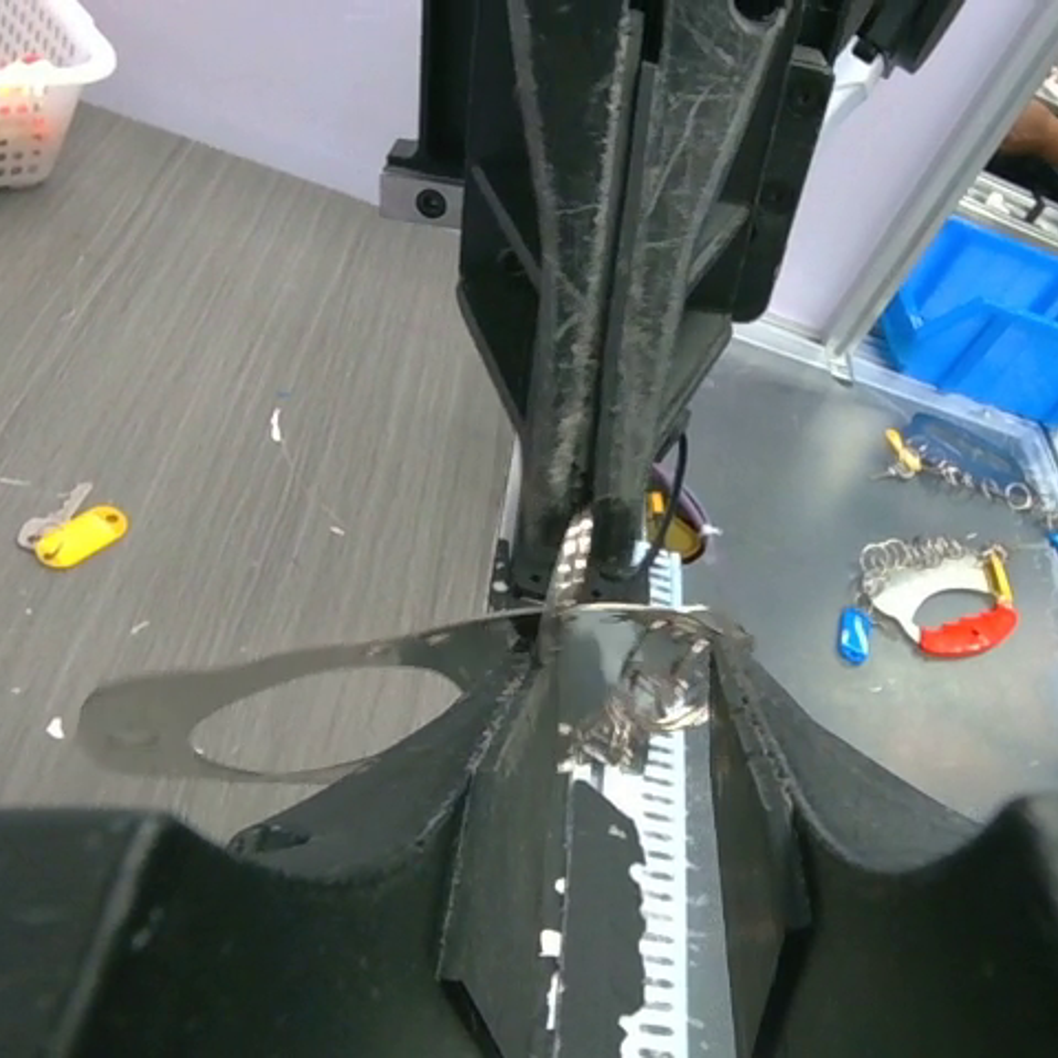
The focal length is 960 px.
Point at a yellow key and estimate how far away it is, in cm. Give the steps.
Location: (89, 534)
Endpoints: (42, 561), (121, 513)
Size in the image = √((121 - 42)² + (561 - 513)²) = 92 px
Actual size ≈ 4.6 cm
Depth = focal length · actual size / size in the image = 960 · 4.6 / 92 = 48.0 cm
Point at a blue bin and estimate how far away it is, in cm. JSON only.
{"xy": [1003, 320], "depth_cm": 89.8}
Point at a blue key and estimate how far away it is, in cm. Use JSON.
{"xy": [854, 622], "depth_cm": 68.5}
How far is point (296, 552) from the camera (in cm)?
55.2
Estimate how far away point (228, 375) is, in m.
0.616
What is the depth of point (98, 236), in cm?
65.1
